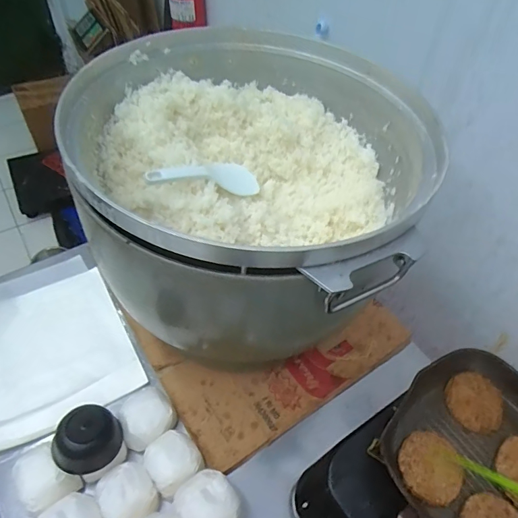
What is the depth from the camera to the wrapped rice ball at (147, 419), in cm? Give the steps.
Opposite edges: (124, 440), (171, 403)
Physical size parallel to the image plane ≈ 9.2 cm
Apparent size = √((171 - 124)² + (440 - 403)²) = 60 px
Focal length ≈ 410 px
Depth = focal length · physical size / apparent size = 410 · 9.2 / 60 = 62.9 cm
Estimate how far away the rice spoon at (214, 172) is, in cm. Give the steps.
Opposite edges: (145, 174), (259, 190)
Physical size parallel to the image plane ≈ 16.4 cm
Apparent size = √((259 - 145)² + (190 - 174)²) = 115 px
Depth = focal length · physical size / apparent size = 410 · 16.4 / 115 = 58.5 cm
